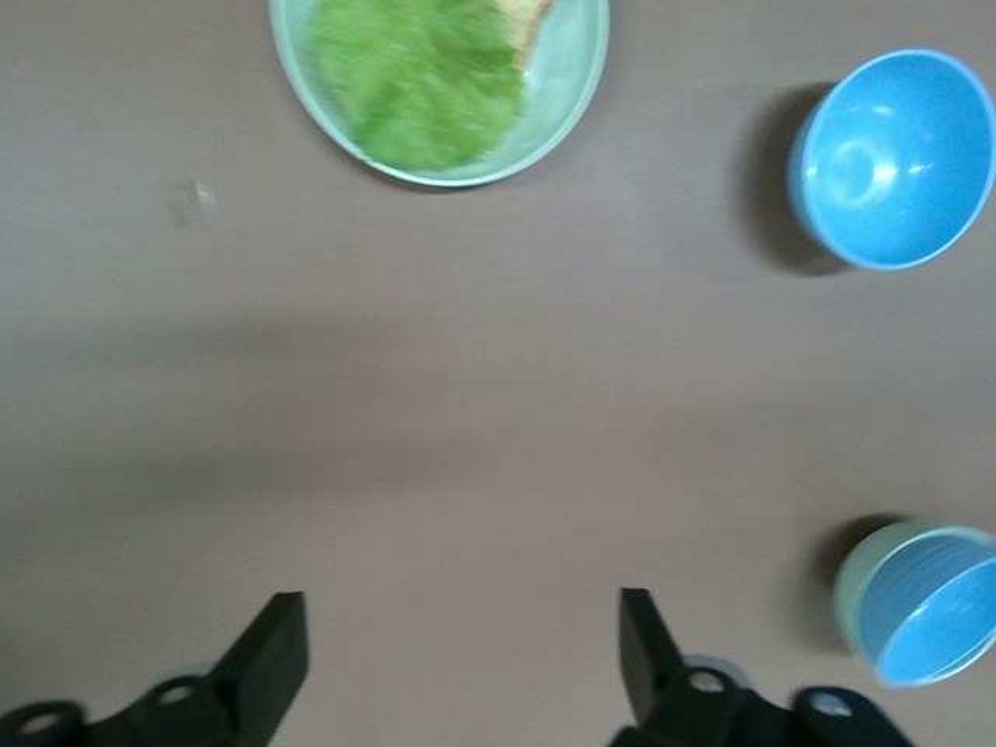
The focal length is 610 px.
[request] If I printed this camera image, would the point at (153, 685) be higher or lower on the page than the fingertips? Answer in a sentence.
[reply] The point at (153, 685) is lower in the camera image.
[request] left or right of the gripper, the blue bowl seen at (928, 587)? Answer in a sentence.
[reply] With the gripper as reference, the blue bowl seen at (928, 587) sits to the right.
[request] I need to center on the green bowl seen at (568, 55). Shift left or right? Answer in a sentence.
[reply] Relative to the gripper, the green bowl seen at (568, 55) is on the right.
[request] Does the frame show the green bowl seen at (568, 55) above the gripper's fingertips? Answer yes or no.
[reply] Yes.
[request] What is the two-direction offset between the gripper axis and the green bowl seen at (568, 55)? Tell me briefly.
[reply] You'd move 5.2 centimetres to the right and 25.1 centimetres up.
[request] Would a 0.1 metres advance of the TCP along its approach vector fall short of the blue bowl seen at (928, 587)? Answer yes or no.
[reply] yes
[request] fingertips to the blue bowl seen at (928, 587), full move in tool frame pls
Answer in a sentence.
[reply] Go 30.6 centimetres to the right, 10.4 centimetres down and 24.4 centimetres forward.
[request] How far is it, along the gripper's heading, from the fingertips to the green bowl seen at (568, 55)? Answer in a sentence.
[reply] Measured along the approach axis, the fingertips are short of the green bowl seen at (568, 55) by 24.6 centimetres.
